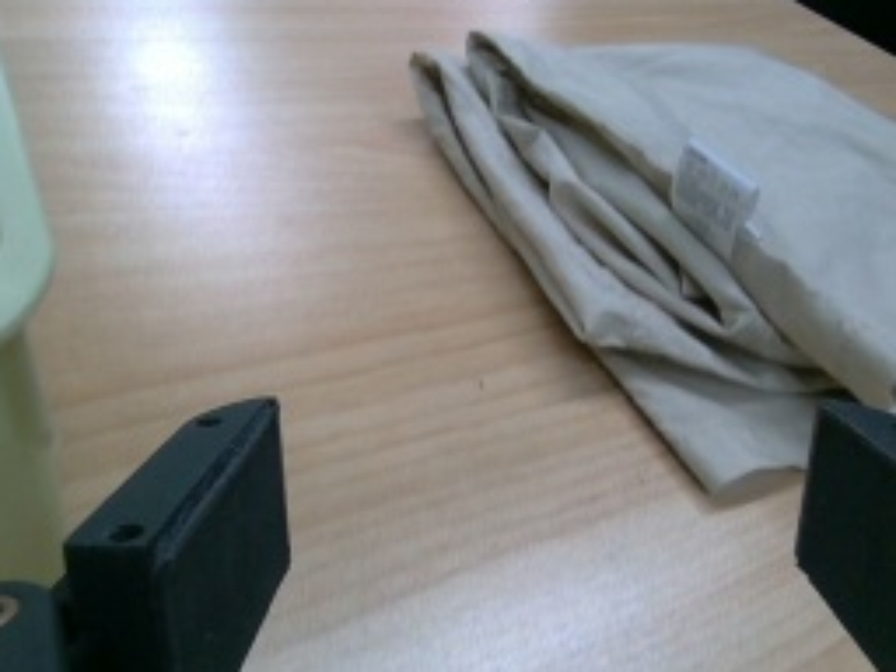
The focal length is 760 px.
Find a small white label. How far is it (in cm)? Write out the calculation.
Location: (712, 194)
Opposite edges: (690, 225), (732, 165)
Span in pixels = sqrt((732 - 690)^2 + (225 - 165)^2) = 73 px
Real span: about 2.0 cm
Distance from the camera = focal length * real span / span in pixels = 760 * 2.0 / 73 = 20.8 cm
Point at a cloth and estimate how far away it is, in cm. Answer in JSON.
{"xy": [775, 253], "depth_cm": 20.5}
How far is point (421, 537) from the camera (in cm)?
16.7
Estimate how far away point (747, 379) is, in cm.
21.1
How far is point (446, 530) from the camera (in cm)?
16.9
